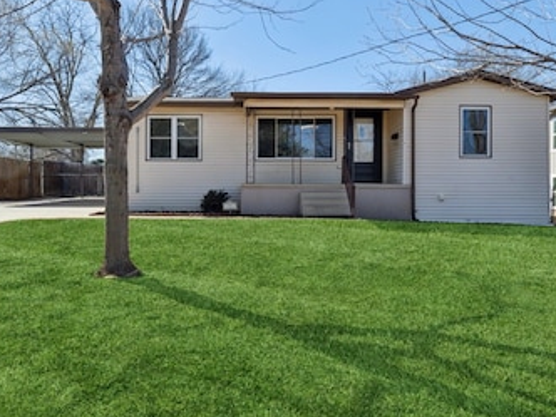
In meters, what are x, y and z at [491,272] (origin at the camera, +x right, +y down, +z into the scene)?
(2.56, 0.76, 6.06)

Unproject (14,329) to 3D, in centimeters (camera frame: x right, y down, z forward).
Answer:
(-214, 97, 404)

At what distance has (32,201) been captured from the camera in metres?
18.1

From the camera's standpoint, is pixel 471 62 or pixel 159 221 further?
pixel 159 221

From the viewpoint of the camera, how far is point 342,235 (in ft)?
27.8

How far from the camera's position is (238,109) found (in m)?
13.5

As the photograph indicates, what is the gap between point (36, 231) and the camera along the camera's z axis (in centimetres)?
844

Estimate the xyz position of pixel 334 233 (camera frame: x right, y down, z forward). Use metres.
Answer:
(0.96, 0.42, 8.64)

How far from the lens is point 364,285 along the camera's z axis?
5.50 m

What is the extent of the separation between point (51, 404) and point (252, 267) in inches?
138

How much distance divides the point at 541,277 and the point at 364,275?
207 centimetres

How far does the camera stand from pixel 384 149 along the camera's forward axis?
46.7ft

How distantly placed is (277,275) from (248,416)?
308 centimetres

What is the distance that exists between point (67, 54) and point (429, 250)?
1033 inches

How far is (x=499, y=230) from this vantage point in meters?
9.33

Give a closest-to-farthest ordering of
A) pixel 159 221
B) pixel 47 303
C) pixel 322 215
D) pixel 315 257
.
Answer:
1. pixel 47 303
2. pixel 315 257
3. pixel 159 221
4. pixel 322 215

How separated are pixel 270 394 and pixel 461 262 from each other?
4.22m

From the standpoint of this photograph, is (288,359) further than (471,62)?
No

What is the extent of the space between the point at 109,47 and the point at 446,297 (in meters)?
4.55

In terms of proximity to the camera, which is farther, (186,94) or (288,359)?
(186,94)

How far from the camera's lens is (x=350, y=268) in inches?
244

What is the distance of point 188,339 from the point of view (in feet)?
12.8

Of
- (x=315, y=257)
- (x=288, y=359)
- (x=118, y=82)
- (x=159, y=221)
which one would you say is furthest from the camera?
(x=159, y=221)
